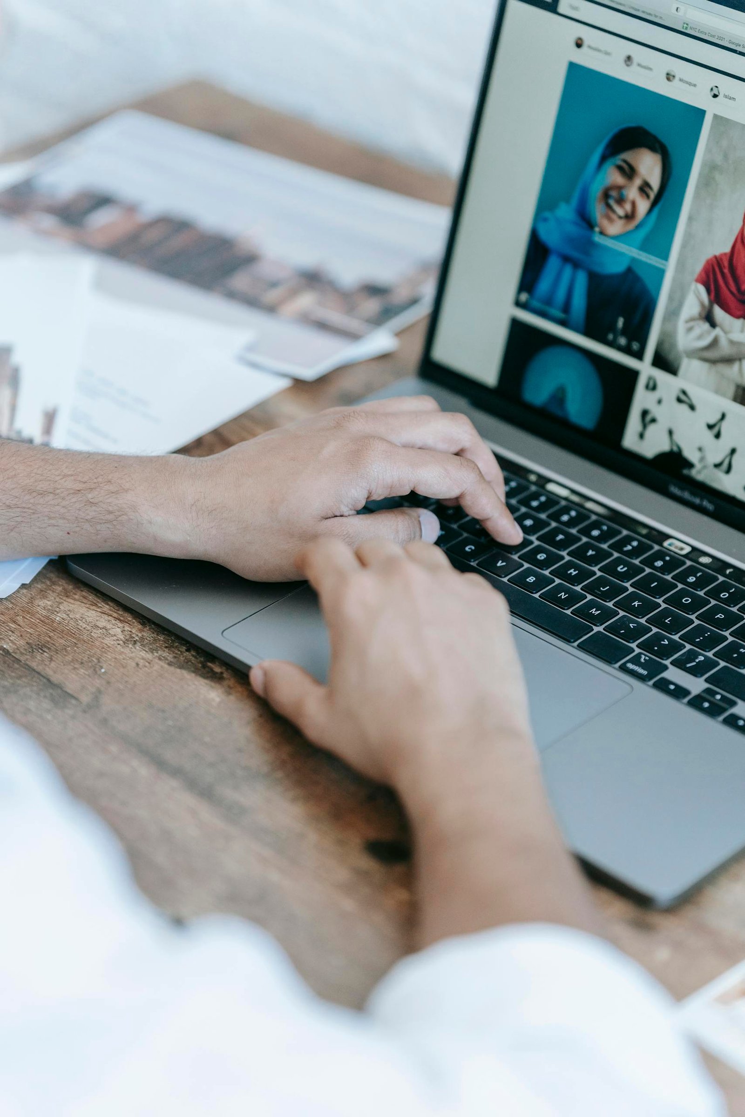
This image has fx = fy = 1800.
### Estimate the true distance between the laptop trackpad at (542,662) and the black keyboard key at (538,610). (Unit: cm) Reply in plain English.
Best guess: 3.8 cm.

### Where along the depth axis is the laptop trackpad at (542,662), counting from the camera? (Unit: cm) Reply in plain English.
Estimated at 84.2 cm.

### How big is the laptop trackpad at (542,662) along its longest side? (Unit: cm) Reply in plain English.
About 19.0 cm.

